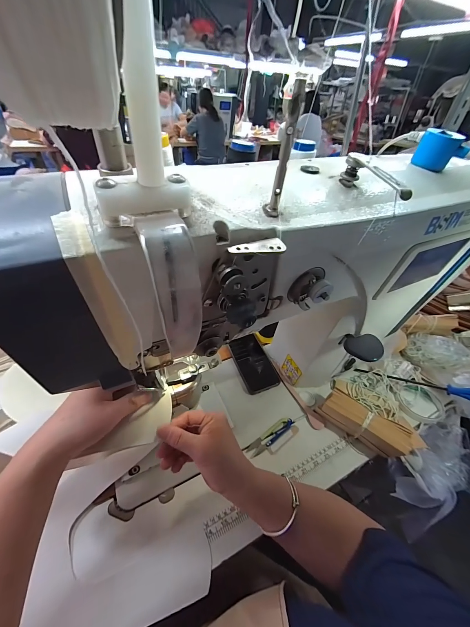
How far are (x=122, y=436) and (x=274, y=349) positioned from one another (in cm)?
36.0

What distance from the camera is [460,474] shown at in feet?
1.51

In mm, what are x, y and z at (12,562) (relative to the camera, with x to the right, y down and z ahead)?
(-191, 213, 214)

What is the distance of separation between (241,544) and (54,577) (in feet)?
0.79

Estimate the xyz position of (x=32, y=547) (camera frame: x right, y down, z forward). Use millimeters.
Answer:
(-192, 222, 238)

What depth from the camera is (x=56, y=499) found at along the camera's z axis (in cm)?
36.9

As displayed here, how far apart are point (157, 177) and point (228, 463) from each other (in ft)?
0.96

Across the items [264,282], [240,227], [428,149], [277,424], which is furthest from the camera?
[277,424]

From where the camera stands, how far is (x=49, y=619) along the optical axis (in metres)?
0.29

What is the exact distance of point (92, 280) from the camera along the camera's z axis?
139 millimetres

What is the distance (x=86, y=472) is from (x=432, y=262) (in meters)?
0.59

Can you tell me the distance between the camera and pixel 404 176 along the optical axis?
0.925 feet

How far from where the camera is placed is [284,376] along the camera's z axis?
1.803 ft

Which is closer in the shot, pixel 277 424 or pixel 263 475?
pixel 263 475

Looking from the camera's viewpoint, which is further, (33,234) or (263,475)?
(263,475)

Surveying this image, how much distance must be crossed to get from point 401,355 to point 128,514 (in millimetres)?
651

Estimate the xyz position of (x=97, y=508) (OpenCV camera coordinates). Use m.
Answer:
(-0.206, 0.291, 0.374)

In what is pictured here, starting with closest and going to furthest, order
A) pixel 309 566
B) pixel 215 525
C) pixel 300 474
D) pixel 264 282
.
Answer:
1. pixel 264 282
2. pixel 309 566
3. pixel 215 525
4. pixel 300 474

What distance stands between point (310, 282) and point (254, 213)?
76 mm

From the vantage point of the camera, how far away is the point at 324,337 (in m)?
0.41

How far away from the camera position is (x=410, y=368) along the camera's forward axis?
557 mm

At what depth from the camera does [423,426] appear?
1.667 feet

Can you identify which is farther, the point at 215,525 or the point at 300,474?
the point at 300,474
